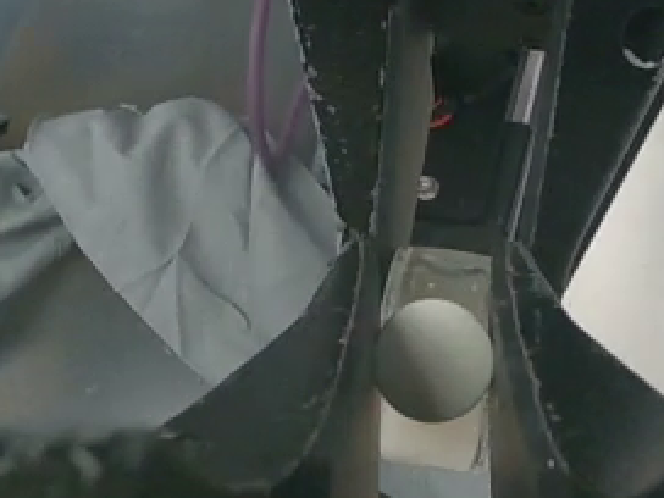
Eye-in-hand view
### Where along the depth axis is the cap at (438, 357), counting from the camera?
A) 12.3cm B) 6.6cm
A)

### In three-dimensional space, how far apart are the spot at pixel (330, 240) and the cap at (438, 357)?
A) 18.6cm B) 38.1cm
B)

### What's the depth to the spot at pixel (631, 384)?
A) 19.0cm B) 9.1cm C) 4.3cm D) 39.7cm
B)

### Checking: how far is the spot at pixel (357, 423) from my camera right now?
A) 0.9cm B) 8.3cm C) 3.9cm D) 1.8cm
B)

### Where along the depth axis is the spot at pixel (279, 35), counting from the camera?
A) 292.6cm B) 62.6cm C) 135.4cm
B)

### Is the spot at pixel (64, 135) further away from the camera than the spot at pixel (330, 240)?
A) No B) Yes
B)

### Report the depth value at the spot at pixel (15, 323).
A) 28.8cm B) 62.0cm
B)

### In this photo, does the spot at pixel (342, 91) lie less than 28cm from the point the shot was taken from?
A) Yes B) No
A)

